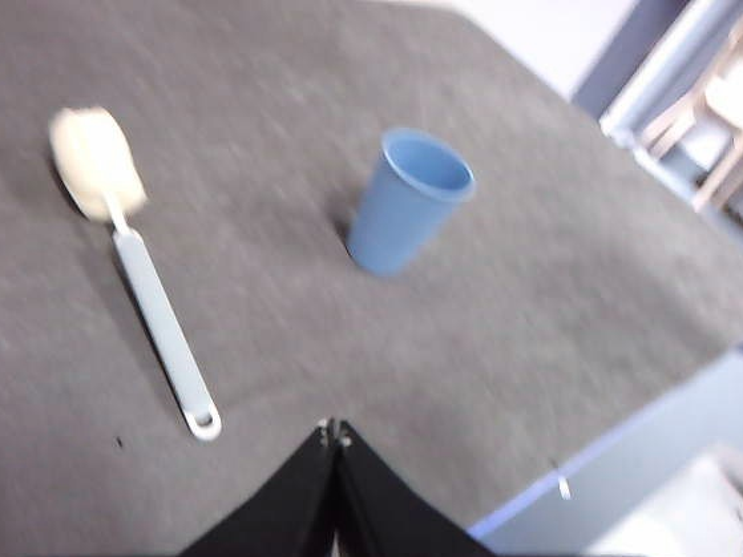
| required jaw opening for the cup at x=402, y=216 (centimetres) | 6.5 |
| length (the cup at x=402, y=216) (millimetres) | 122 |
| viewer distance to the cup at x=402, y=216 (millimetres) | 473 |
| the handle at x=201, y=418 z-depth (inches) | 14.9 |
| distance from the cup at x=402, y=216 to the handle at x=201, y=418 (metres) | 0.220 |
